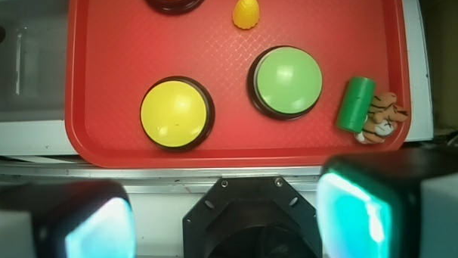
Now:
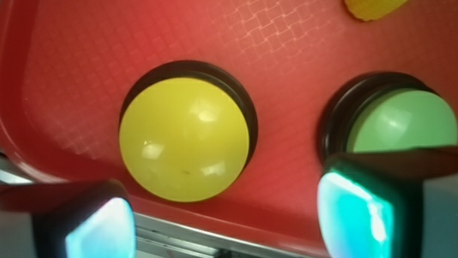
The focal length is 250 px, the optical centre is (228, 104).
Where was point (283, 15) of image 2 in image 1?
[207, 41]
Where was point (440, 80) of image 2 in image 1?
[308, 41]
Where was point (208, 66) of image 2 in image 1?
[176, 76]
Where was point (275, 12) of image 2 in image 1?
[202, 41]
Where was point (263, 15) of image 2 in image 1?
[196, 44]
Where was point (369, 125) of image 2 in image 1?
[260, 74]
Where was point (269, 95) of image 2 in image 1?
[214, 82]
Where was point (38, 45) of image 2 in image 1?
[89, 97]
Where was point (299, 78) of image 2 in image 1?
[226, 68]
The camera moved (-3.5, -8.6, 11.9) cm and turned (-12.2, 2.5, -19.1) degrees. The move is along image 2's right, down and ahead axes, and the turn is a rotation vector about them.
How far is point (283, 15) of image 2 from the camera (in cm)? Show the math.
Match in image 1: (207, 41)
Lens distortion: small
Corrected for the turn = (207, 41) rotated by (12.2, -2.5, 19.1) degrees = (227, -25)
Disparity in x = 227 - 283 = -56 px
Pixels from centre = 227 - 228 = -1 px
Depth = (focal length · move right - pixels from centre · move ahead) / disparity = (250 · (-3.5) - (-1) · 11.9) / (-56) = (-875 - (-11.9)) / (-56) = -863.1 / (-56) = 15.4 cm
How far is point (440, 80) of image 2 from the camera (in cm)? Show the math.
Match in image 1: (308, 41)
Lens distortion: too large to triangulate
Depth by eye ≈ 16.3 cm
